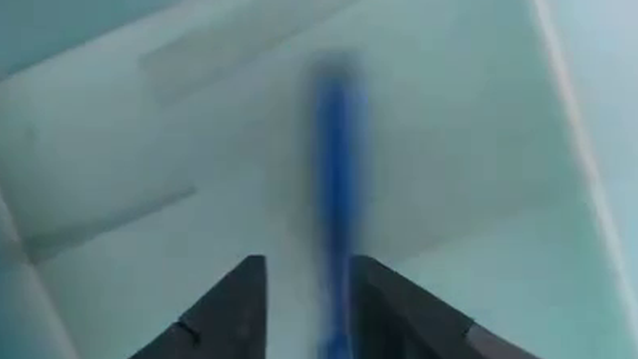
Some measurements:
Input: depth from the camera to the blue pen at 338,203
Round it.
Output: Approx. 16 cm.
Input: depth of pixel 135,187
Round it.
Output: Approx. 16 cm.
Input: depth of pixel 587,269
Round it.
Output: Approx. 16 cm.
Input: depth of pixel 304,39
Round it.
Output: Approx. 15 cm.
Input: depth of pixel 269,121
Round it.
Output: Approx. 16 cm.
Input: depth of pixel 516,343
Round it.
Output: Approx. 17 cm.
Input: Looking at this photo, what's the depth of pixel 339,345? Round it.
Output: Approx. 17 cm.
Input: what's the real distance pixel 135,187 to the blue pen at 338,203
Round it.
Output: Approx. 6 cm.
